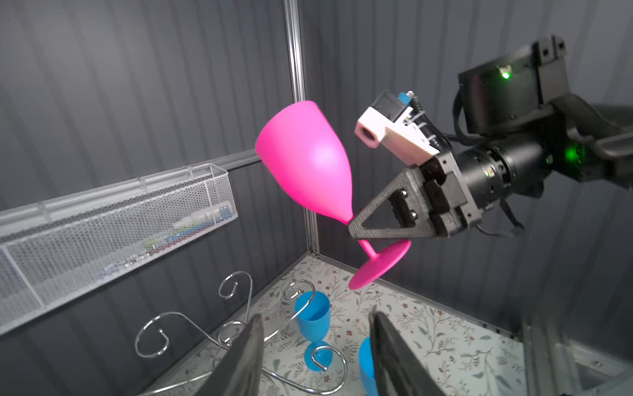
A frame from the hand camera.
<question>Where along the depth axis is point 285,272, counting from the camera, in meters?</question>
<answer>I'd say 0.889m.</answer>
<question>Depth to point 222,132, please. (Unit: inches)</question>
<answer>24.0in, roughly.</answer>
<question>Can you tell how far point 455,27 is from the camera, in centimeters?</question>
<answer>Roughly 49.3cm.</answer>
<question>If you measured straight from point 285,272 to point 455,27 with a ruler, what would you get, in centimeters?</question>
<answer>roughly 86.3cm</answer>
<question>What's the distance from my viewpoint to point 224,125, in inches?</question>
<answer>Point 224,125 sits about 24.2in away.</answer>
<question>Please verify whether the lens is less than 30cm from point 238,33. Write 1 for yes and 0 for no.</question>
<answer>0</answer>
